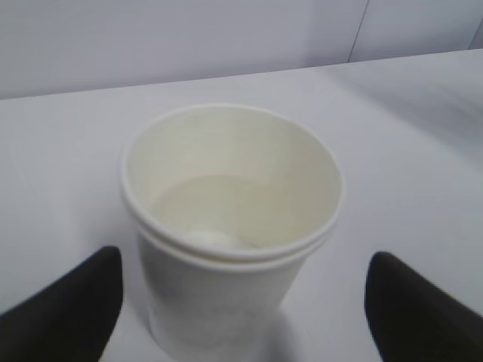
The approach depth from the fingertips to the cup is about 47 millimeters.
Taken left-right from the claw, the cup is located 6 millimeters to the left.
